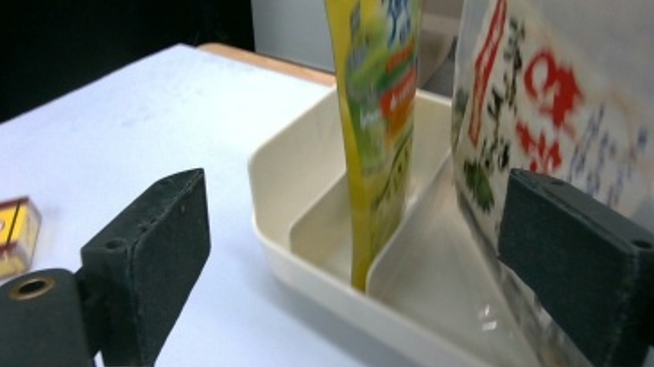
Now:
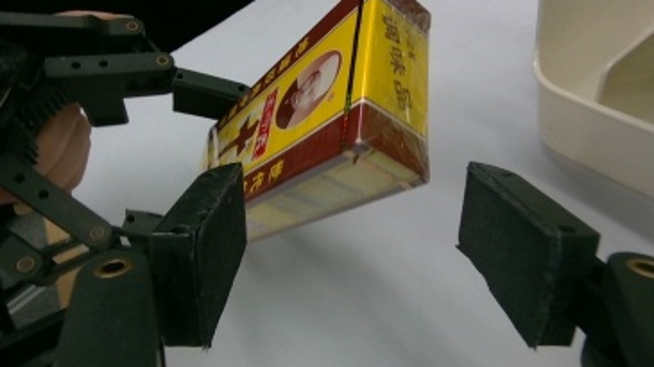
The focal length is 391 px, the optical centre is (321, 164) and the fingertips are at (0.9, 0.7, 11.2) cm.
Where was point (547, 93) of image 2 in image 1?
[260, 242]
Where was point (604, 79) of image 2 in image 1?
[290, 235]
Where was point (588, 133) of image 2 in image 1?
[289, 271]
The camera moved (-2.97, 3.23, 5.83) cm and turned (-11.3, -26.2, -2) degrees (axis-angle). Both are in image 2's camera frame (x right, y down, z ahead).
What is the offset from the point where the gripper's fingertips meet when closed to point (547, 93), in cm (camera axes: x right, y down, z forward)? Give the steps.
In image 1: (260, 242)
Lens distortion: small
With the camera's turn undone = (260, 242) rotated by (11.3, 26.2, 2) degrees = (442, 165)
Shift in x = 442 - 547 = -105 px
Pixels from centre = 442 - 321 = 121 px
Depth = (focal length * move right - pixels from centre * move ahead) / shift = (391 * (-2.97) - 121 * 5.83) / (-105) = (-1161.27 - 705.43) / (-105) = -1866.7 / (-105) = 17.8 cm
Right of the camera = (x - centre x) * depth / focal length = (547 - 321) * 17.8 / 391 = 10.3 cm
Down from the camera = (y - centre y) * depth / focal length = (93 - 164) * 17.8 / 391 = -3.2 cm
Offset = (right, down, depth) - fingertips = (10.3, -3.2, 17.8) - (0.9, 0.7, 11.2) = (9.4, -3.9, 6.6) cm
Between the fingers? no
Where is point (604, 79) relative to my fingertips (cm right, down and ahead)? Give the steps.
In image 1: (290, 235)
Lens distortion: small
With the camera's turn undone = (290, 235) rotated by (11.3, 26.2, 2) degrees = (475, 160)
Shift in x = 475 - 604 = -129 px
Pixels from centre = 475 - 321 = 154 px
Depth = (focal length * move right - pixels from centre * move ahead) / shift = (391 * (-2.97) - 154 * 5.83) / (-129) = (-1161.27 - 897.82) / (-129) = -2059.09 / (-129) = 16.0 cm
Right of the camera ≈ 11.8 cm
Down from the camera ≈ -3.5 cm
Offset = (right, down, depth) - fingertips = (11.8, -3.5, 16.0) - (0.9, 0.7, 11.2) = (10.9, -4.2, 4.8) cm
Between the fingers? no
